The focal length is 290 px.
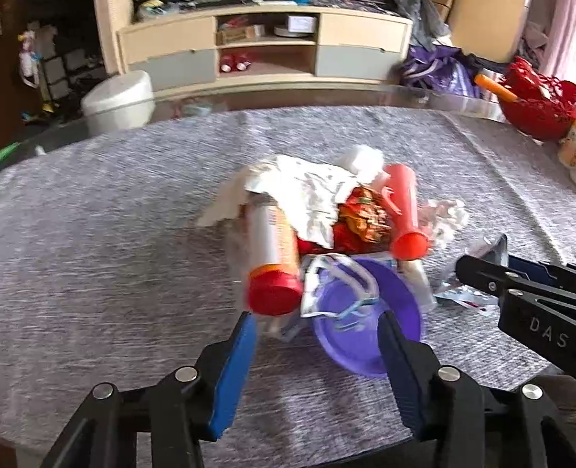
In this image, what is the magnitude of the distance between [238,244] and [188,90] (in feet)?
4.669

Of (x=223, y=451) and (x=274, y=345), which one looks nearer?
(x=223, y=451)

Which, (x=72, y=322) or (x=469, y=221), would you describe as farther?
(x=469, y=221)

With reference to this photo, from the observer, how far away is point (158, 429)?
5.3 cm

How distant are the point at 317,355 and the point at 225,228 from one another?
12.5cm

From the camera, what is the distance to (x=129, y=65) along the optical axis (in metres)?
1.157

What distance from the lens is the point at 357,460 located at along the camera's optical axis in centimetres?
12.5

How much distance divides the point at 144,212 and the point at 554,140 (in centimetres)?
68.0

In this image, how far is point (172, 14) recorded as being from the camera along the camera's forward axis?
1086mm

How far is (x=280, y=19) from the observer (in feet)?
4.107

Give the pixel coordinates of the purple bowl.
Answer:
[366, 319]

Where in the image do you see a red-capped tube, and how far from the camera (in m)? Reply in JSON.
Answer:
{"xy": [271, 247], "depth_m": 0.154}

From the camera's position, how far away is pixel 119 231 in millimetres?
235

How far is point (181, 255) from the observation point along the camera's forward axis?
0.219 m

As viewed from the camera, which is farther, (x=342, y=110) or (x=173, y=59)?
(x=173, y=59)

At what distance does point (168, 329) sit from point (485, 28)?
6.829ft

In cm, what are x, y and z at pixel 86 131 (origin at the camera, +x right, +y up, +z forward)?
(-33.7, 17.0, 38.0)

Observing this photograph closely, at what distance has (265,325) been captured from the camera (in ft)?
0.579

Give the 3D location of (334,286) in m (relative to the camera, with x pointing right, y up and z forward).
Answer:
(0.025, -0.029, 0.158)
